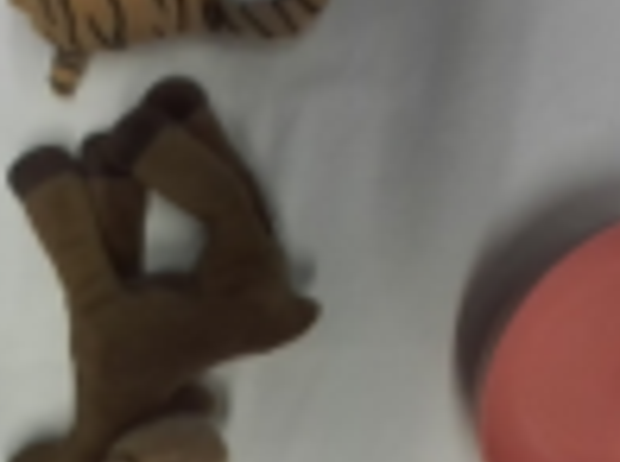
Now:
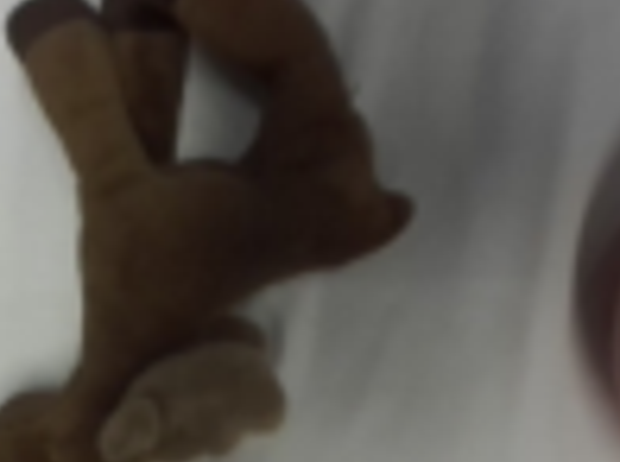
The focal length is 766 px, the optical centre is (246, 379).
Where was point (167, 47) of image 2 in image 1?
[131, 191]
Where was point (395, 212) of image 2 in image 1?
[305, 312]
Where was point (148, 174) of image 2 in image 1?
[118, 293]
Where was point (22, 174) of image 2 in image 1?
[25, 278]
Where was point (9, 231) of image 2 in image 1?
[17, 321]
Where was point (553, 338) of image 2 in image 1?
[439, 395]
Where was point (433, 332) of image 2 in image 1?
[346, 391]
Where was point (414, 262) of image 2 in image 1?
[329, 339]
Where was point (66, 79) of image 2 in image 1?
[56, 221]
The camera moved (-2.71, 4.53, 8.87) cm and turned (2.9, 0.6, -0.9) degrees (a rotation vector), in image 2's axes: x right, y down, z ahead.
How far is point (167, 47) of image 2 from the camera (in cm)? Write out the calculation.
Same point in image 1: (131, 191)
Lens distortion: small
Without the rotation = (131, 191) rotated by (-2.9, -0.6, 0.9) degrees = (127, 230)
Disparity in y = 230 - 47 = 183 px
Pixels from centre = 230 - 379 = -149 px
Depth = (focal length * move down - pixels from centre * move ahead) / disparity = (766 * 4.53 - (-149) * 8.87) / 183 = (3469.98 - (-1321.63)) / 183 = 4791.61 / 183 = 26.2 cm
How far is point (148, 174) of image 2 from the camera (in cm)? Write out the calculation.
Same point in image 1: (118, 293)
Lens distortion: small
Without the rotation = (118, 293) rotated by (-2.9, -0.6, 0.9) degrees = (111, 330)
Disparity in y = 330 - 174 = 156 px
Pixels from centre = 330 - 379 = -49 px
Depth = (focal length * move down - pixels from centre * move ahead) / disparity = (766 * 4.53 - (-49) * 8.87) / 156 = (3469.98 - (-434.63)) / 156 = 3904.61 / 156 = 25.0 cm
